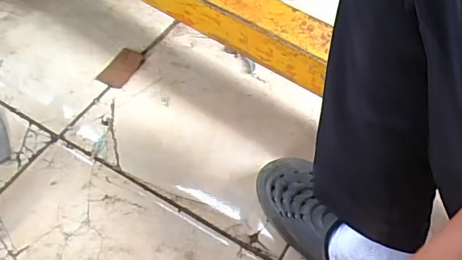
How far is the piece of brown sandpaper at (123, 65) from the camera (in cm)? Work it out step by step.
Opposite edges: (138, 51), (106, 84)
Real size ≈ 8.2 cm
Size in pixels = sqrt((138 - 106)^2 + (84 - 51)^2) = 46 px
Focal length ≈ 450 px
Depth = focal length * real size / size in pixels = 450 * 8.2 / 46 = 80.2 cm
